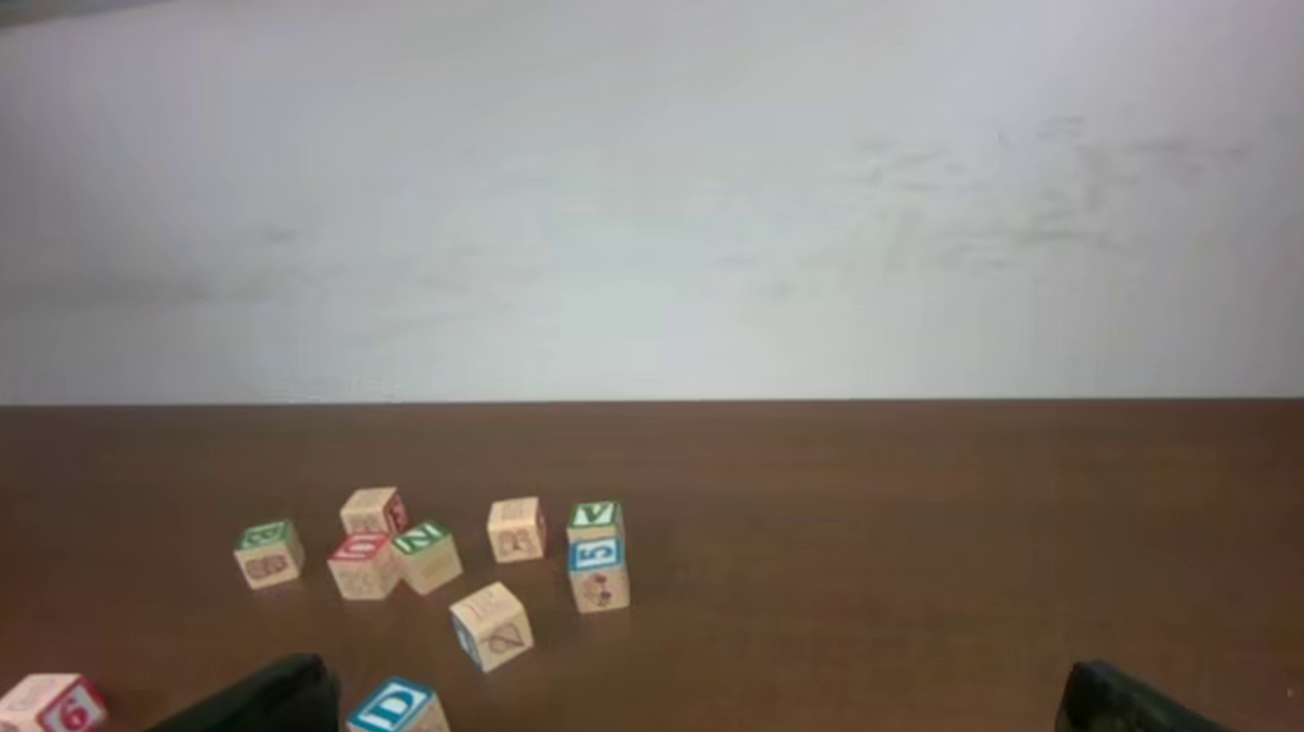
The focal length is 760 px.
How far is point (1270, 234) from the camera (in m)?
0.521
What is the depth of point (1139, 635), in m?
0.375
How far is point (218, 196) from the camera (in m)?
0.688
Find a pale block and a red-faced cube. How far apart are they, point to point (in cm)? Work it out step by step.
Pale block: pixel (495, 632), depth ~ 39.5 cm
Red-faced cube: pixel (43, 719), depth ~ 37.0 cm
Gap in the image plane ~ 22.0 cm
Depth gap = 39.5 - 37.0 = 2.5 cm
Total distance = sqrt(gap in the image plane**2 + depth gap**2) = sqrt(22.0**2 + 2.5**2) = 22.1 cm
